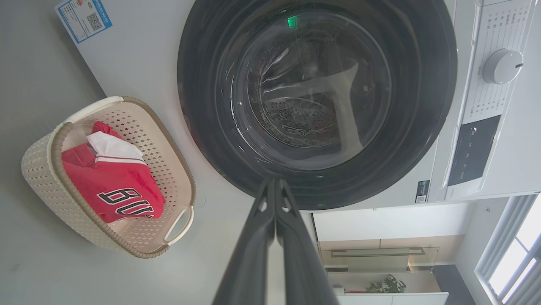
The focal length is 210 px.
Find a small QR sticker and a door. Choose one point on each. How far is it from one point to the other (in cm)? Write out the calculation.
Small QR sticker: at (422, 191), depth ≈ 41.7 cm
Door: at (203, 85), depth ≈ 36.4 cm
Gap in the image plane ≈ 47.0 cm
Depth gap = 41.7 - 36.4 = 5.3 cm
Distance = √(gap in the image plane² + depth gap²) = √(47.0² + 5.3²) = 47.3 cm
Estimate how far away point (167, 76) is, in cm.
38.4
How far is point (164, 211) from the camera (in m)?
0.459
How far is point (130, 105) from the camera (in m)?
0.384
